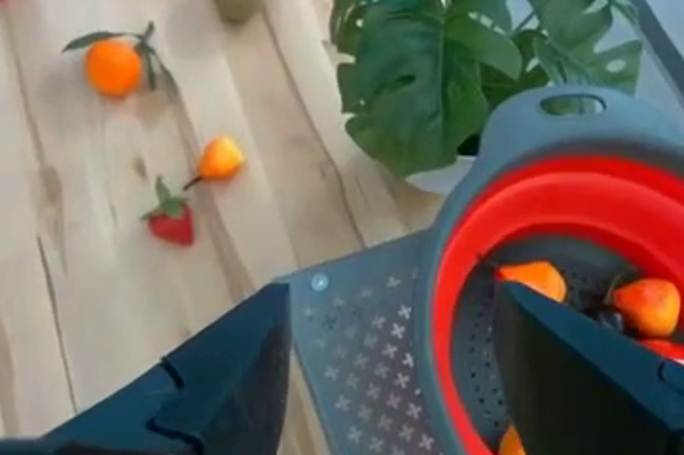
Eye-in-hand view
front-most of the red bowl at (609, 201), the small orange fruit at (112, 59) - the red bowl
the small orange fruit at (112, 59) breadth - 0.043 metres
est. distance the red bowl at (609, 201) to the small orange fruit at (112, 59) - 0.373 metres
